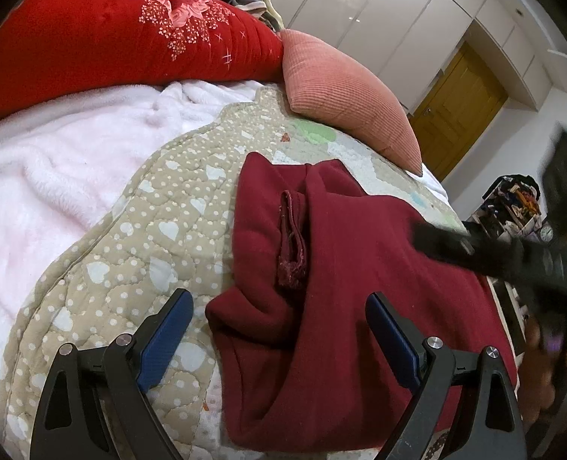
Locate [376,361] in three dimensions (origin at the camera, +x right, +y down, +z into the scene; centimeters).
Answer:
(4.7, 6.5, 9.6)

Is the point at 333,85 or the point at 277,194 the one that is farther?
the point at 333,85

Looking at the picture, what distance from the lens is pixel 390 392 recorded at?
0.277 feet

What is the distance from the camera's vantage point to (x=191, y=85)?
0.289 meters

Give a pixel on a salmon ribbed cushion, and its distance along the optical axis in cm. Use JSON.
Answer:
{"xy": [350, 101], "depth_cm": 37.2}

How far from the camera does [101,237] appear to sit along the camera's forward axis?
3.76 inches

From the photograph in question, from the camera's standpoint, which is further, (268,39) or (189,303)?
(268,39)

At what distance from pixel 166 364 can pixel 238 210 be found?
0.095 metres

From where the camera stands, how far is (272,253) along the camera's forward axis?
11.9cm

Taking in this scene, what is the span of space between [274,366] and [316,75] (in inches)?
17.47

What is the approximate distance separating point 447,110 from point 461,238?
3.085 m

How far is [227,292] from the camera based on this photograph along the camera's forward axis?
0.102 meters

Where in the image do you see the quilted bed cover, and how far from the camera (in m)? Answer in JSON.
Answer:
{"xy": [139, 237], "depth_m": 0.109}

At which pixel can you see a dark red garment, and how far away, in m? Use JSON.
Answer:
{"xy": [350, 274], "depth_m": 0.126}

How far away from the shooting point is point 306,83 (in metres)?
0.351

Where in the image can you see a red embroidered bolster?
(113, 38)

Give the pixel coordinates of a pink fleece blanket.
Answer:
(45, 169)

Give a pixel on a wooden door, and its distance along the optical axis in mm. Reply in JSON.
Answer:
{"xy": [455, 105], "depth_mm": 1947}

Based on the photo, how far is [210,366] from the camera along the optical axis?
86mm

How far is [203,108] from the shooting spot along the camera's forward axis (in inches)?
10.13

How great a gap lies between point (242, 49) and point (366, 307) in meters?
0.467

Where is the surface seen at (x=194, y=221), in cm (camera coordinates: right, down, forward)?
(-5.6, -0.5, 13.7)

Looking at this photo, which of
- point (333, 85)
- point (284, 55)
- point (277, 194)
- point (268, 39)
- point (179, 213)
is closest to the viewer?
point (179, 213)
